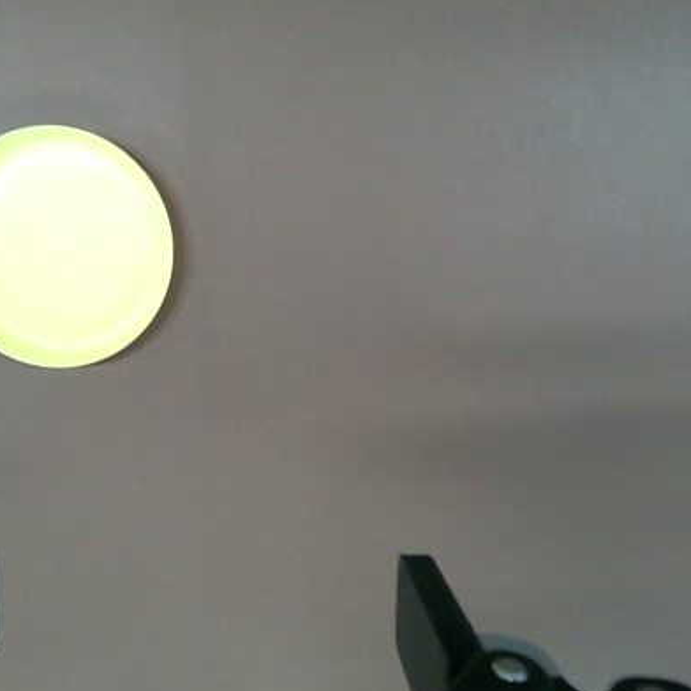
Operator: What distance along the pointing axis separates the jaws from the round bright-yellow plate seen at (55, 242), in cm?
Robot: approx. 37.6 cm
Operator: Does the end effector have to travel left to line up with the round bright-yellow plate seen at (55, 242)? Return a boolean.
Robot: true
